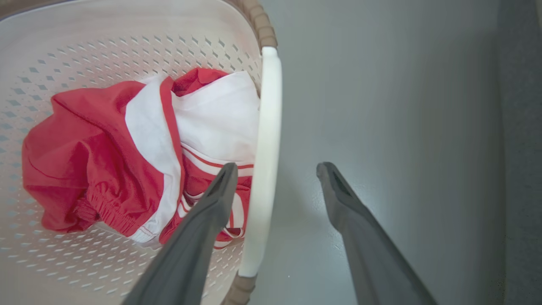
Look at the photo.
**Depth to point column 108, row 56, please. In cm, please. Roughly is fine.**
approx. 20 centimetres

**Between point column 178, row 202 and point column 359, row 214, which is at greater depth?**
point column 178, row 202

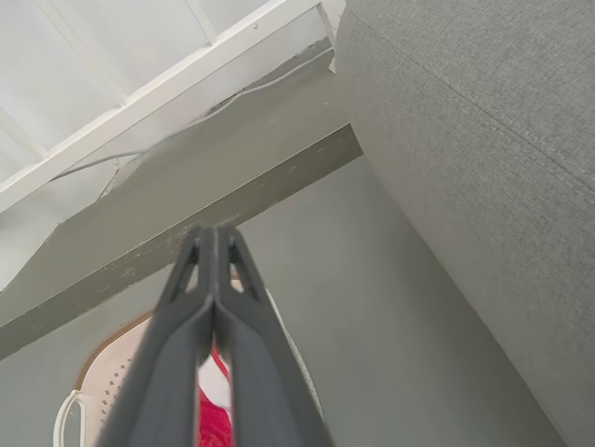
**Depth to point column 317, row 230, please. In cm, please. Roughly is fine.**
approx. 70 centimetres

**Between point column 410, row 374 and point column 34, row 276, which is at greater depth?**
point column 34, row 276

